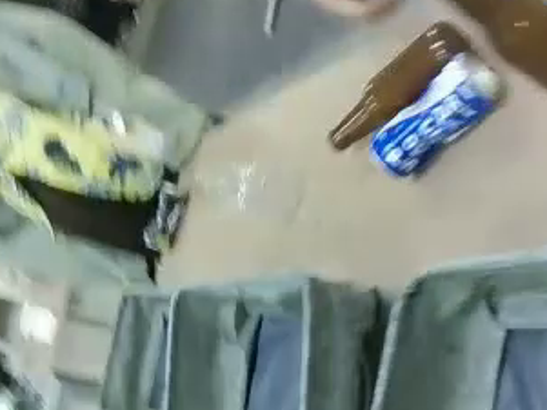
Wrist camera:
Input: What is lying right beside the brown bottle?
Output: a blue and white can
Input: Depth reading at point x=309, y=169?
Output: 821 mm
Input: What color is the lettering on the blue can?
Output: white
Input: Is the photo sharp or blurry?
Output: blurry
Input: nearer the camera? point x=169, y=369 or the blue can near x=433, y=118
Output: the blue can near x=433, y=118
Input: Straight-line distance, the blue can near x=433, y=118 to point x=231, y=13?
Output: 3523 mm
